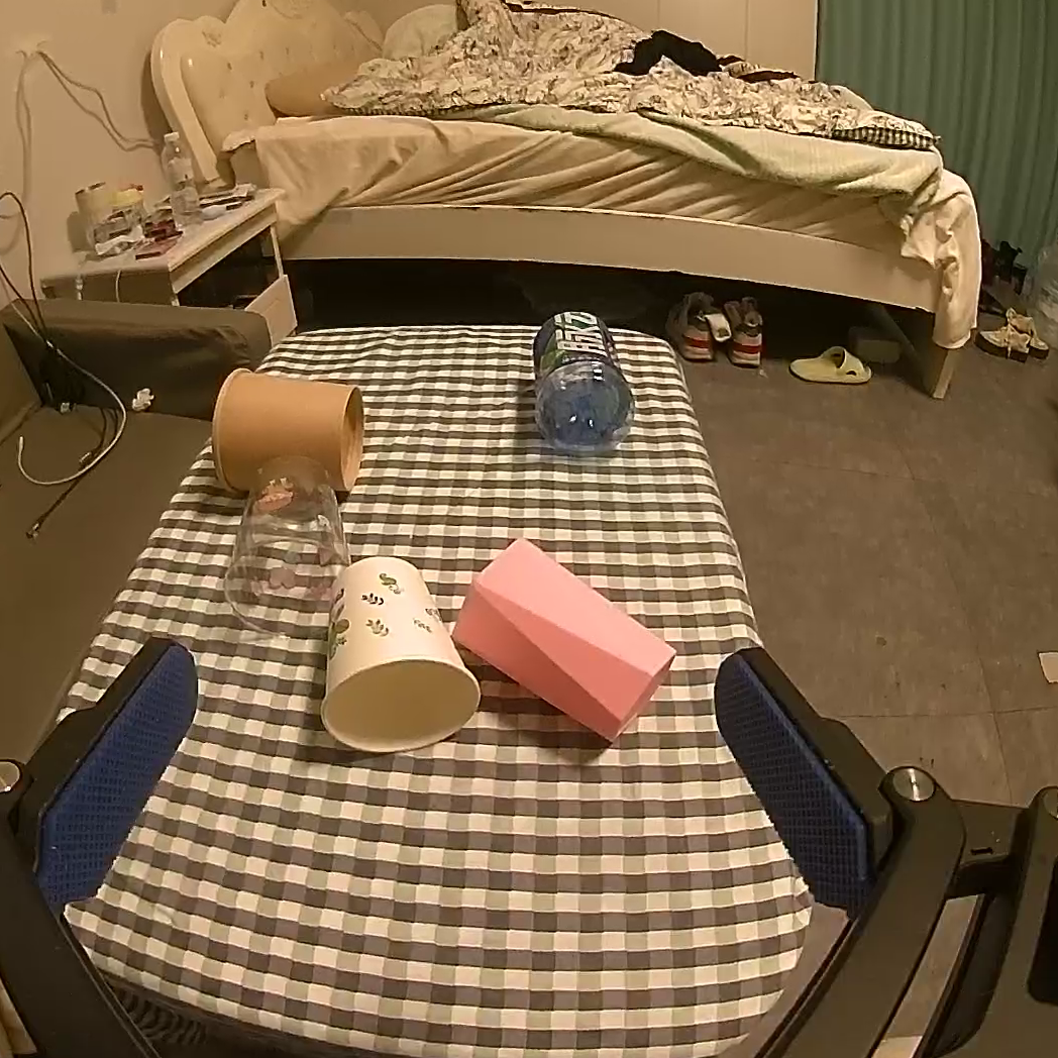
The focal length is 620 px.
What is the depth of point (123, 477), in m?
0.79
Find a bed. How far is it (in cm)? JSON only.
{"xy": [610, 181], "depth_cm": 128.2}
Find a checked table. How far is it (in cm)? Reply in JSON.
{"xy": [418, 877], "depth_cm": 23.4}
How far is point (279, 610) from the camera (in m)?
0.36
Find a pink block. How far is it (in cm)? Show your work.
Position in the image: (558, 644)
Edge pixels: (526, 690), (596, 591)
Apparent size = √((596 - 526)² + (690 - 591)²) = 121 px
True size ≈ 5.8 cm
Distance = focal length × true size / apparent size = 620 × 5.8 / 121 = 29.7 cm
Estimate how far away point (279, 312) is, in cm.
149.2
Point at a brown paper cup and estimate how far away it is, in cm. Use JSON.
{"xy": [287, 431], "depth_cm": 39.0}
